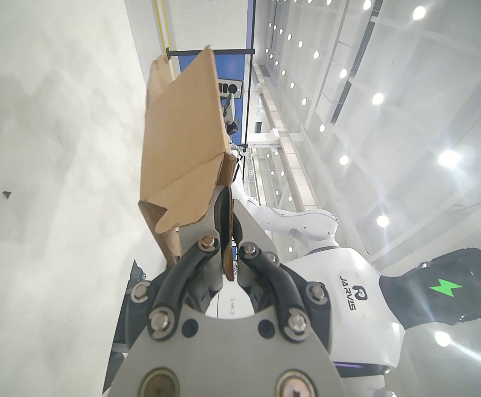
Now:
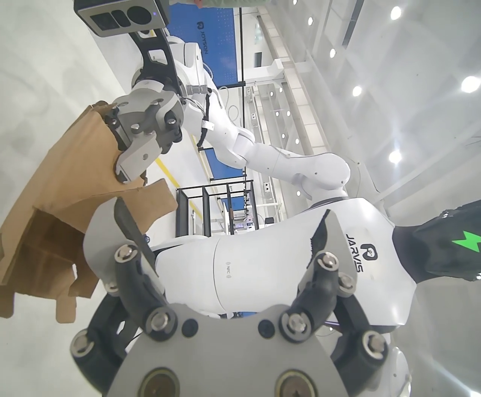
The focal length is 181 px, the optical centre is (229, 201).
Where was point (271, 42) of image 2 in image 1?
[270, 115]
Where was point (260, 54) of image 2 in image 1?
[260, 123]
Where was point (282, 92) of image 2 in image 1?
[277, 155]
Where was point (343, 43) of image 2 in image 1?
[331, 121]
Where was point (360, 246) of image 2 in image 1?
[352, 287]
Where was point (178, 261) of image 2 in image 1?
hidden
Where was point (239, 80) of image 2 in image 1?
[242, 142]
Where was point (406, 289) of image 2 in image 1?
[395, 332]
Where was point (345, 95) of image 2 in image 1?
[334, 163]
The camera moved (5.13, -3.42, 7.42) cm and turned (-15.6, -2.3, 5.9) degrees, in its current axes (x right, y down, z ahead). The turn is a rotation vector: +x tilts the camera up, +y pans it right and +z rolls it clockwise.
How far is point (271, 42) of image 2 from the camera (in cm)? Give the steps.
Match in image 1: (270, 115)
Lens distortion: too large to triangulate
Depth by eye ~ 584.0 cm
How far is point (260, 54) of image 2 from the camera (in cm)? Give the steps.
Match in image 1: (260, 123)
Lens distortion: too large to triangulate
Depth by eye ~ 599.9 cm
